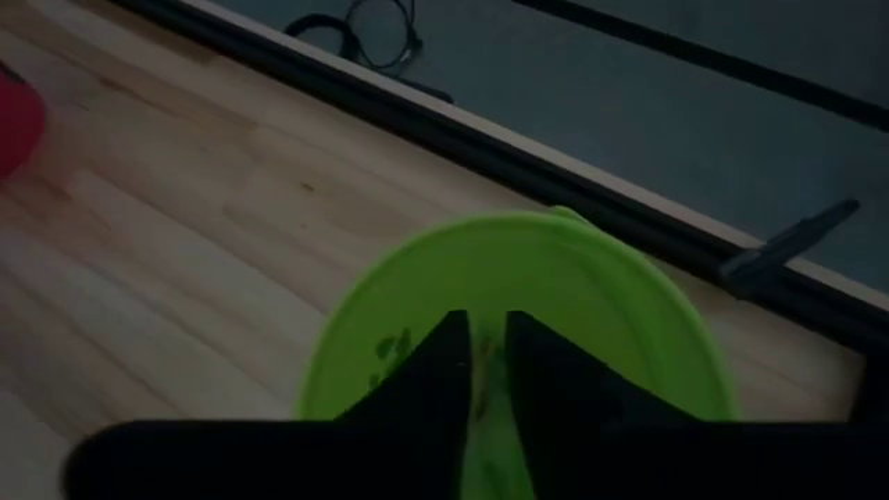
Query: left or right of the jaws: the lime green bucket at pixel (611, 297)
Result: right
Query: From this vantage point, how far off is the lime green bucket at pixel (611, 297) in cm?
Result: 16.9
